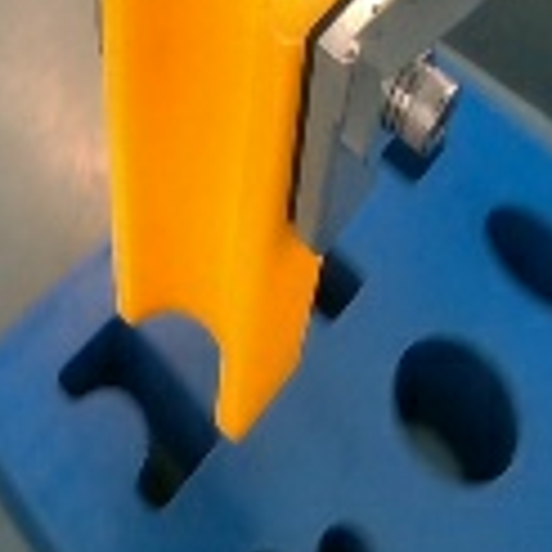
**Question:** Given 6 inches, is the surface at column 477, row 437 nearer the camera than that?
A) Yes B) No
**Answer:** B

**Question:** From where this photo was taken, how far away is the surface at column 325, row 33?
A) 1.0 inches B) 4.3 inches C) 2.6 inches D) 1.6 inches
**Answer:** B

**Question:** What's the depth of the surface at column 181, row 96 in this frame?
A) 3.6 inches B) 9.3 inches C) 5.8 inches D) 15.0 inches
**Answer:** C

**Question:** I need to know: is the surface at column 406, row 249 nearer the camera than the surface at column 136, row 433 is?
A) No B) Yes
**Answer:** A

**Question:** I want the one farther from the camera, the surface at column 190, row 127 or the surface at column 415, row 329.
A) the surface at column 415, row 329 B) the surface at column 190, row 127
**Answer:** A

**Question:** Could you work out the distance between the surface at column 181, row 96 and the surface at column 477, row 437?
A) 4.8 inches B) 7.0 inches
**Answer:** B

